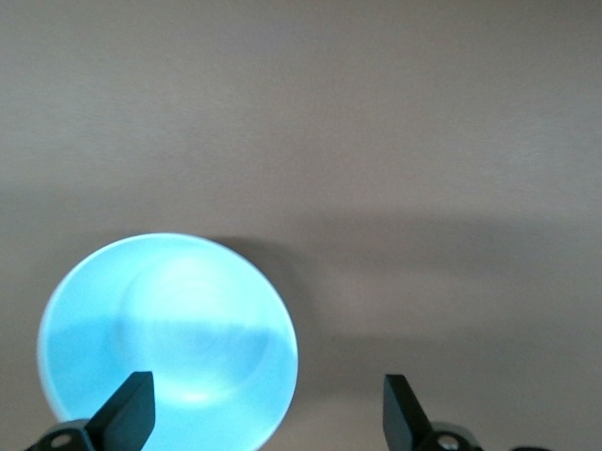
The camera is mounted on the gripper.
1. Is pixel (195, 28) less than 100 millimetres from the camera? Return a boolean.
false
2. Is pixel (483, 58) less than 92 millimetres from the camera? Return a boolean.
false
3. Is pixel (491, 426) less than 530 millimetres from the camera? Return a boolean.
true
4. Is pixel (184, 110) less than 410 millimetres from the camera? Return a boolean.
true
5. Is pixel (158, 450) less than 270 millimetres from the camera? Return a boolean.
true
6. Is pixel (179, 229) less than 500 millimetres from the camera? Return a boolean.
true
